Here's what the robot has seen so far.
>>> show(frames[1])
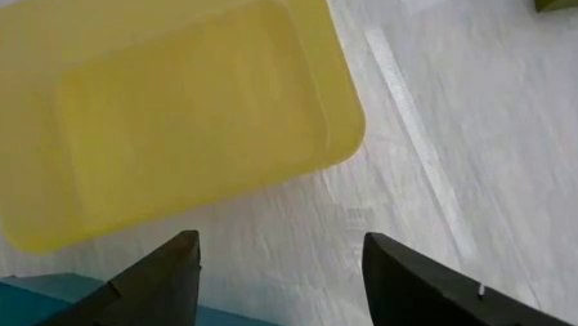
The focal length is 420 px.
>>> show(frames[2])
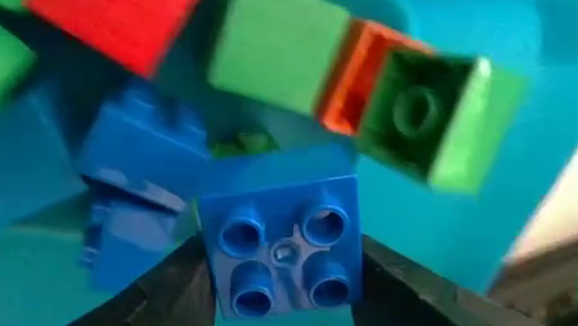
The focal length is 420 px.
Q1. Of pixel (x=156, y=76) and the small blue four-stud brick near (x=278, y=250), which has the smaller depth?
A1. The small blue four-stud brick near (x=278, y=250).

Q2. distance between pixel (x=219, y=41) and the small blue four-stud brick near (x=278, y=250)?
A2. 5.3 centimetres.

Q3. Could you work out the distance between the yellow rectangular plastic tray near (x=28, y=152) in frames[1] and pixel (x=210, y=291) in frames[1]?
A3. 15.3 centimetres.

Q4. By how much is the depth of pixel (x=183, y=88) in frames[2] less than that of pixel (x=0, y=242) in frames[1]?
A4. 13.0 centimetres.

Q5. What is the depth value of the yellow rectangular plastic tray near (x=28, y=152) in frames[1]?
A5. 26.5 centimetres.

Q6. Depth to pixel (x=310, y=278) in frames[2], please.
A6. 8.7 centimetres.

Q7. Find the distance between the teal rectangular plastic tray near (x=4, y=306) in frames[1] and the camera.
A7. 20.4 centimetres.

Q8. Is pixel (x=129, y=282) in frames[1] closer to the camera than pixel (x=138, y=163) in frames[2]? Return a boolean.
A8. True

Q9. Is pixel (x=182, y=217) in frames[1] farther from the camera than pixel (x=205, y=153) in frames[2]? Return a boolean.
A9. True

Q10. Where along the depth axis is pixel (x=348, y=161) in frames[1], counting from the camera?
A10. 26.5 centimetres.

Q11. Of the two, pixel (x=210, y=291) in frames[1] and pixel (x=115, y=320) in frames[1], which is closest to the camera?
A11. Pixel (x=115, y=320) in frames[1].

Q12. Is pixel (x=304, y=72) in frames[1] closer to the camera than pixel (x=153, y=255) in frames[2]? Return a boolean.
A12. False

